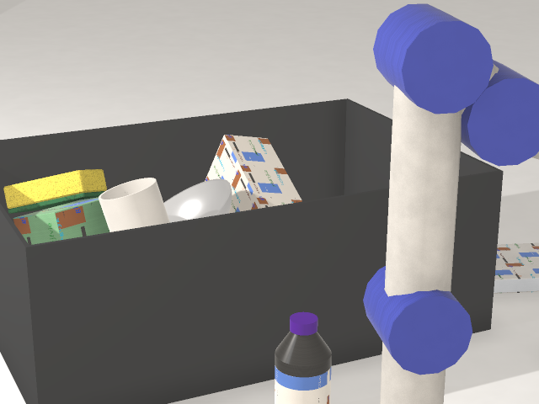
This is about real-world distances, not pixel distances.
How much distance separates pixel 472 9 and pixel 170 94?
5.005ft

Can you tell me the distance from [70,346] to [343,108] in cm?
68.6

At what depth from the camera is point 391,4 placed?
3.833 metres

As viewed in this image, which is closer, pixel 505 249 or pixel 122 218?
pixel 122 218

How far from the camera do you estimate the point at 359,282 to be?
1.311 metres

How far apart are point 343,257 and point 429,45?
0.445m

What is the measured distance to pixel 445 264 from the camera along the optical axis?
983mm

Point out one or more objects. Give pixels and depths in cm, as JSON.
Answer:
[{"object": "bottle", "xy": [302, 364], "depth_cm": 113.9}]

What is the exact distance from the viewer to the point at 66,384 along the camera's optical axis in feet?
3.882

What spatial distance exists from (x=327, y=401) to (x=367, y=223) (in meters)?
0.232

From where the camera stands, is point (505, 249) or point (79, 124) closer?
point (505, 249)

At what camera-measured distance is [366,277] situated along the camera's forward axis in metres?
1.313

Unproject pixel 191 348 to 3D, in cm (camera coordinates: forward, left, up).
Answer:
(123.8, 8.9, -16.7)

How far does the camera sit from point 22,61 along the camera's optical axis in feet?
9.668

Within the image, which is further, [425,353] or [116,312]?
[116,312]

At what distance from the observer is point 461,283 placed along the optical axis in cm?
138.1

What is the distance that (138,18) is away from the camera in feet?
11.678

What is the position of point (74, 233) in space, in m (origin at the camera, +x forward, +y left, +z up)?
(1.309, 0.236, -0.038)
